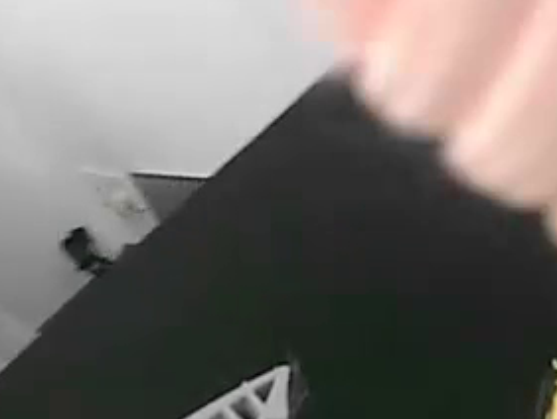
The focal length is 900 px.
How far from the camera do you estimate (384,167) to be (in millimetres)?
524

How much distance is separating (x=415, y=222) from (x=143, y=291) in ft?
0.559

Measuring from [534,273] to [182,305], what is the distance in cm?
20.3

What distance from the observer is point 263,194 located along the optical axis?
559 mm

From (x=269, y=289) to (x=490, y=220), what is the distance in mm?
123

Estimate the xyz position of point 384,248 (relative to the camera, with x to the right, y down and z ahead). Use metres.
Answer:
(0.055, 0.020, 0.464)

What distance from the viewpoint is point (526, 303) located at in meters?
0.384

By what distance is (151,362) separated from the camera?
18.85 inches

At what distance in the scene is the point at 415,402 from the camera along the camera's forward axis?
371 millimetres

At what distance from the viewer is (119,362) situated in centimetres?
49.1

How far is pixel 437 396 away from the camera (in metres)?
0.368

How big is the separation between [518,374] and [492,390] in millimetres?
12

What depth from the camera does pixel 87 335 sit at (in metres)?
0.527

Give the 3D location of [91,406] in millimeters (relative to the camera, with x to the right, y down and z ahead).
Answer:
(-95, 100, 475)

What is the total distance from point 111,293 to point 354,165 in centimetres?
16.5

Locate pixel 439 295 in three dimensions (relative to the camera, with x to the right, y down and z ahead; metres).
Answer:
(0.075, 0.040, 0.416)

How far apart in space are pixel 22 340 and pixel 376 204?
0.334 m

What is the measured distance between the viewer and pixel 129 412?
45.5cm
